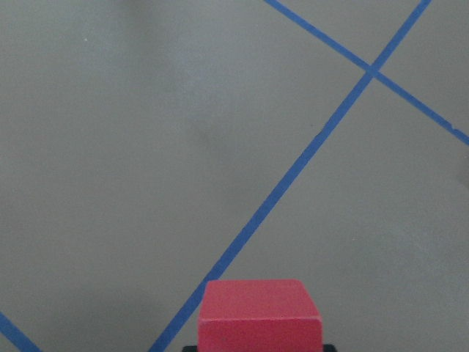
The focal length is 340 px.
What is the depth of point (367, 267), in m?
0.309
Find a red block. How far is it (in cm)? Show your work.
Location: (248, 315)
Edges: (199, 315), (319, 315)
Size in the image = 319 − 199 = 120 px
True size ≈ 4.5 cm
Depth = focal length × true size / size in the image = 340 × 4.5 / 120 = 12.8 cm
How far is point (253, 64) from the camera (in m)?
0.357
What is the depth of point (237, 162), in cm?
32.5
